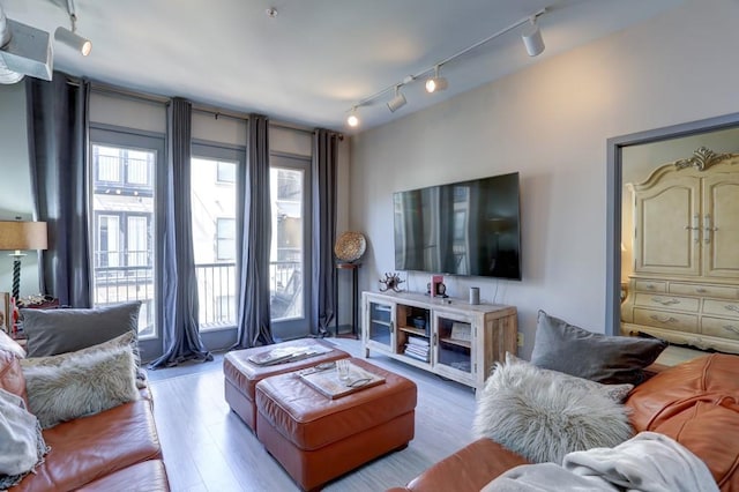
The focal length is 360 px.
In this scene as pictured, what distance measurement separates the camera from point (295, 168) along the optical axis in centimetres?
460

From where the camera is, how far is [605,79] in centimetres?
256

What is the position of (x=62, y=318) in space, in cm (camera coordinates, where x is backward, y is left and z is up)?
(-201, 169, -40)

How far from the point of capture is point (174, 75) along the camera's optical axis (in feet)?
10.4

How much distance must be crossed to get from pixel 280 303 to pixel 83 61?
304 cm

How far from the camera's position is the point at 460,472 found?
130 cm

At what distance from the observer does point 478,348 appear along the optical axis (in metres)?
2.81

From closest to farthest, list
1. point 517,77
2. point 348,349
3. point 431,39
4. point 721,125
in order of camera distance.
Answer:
point 721,125
point 431,39
point 517,77
point 348,349

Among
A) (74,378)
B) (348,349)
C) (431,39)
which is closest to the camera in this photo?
(74,378)

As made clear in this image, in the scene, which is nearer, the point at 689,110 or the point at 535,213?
the point at 689,110

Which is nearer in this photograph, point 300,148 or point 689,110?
point 689,110

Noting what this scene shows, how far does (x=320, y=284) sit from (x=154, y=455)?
3207mm

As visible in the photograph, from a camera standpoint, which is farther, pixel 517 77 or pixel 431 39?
pixel 517 77

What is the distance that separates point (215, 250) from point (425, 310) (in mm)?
2477

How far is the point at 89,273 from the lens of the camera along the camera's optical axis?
3.25 meters

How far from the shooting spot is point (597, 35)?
2.54m

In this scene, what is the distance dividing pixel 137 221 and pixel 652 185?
557 centimetres

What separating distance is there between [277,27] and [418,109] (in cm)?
191

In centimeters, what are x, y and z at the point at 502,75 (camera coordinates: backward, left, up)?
(-316, -116, 148)

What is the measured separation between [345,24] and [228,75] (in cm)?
131

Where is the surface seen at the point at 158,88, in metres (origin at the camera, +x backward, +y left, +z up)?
(-3.45, 2.00, 1.50)

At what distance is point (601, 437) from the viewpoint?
124 cm

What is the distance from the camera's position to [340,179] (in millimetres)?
4961
